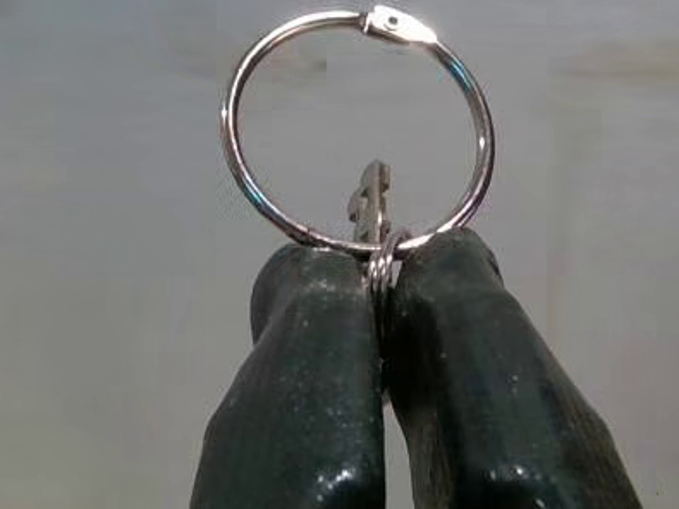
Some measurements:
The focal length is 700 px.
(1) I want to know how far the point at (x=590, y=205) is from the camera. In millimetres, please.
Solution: About 532 millimetres.
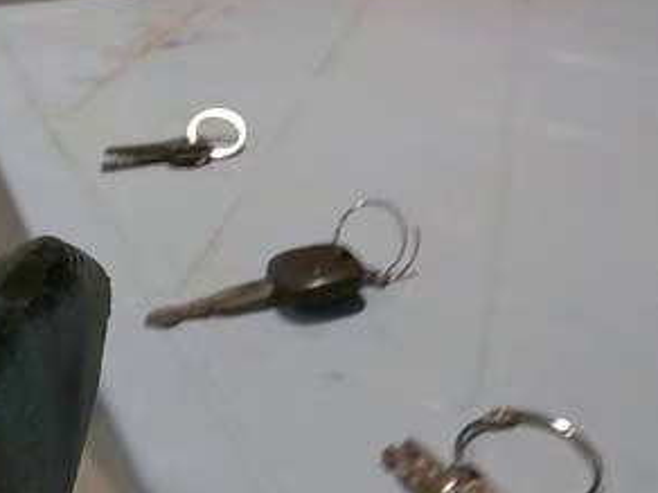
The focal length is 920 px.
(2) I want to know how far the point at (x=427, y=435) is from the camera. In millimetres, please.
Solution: About 270 millimetres.
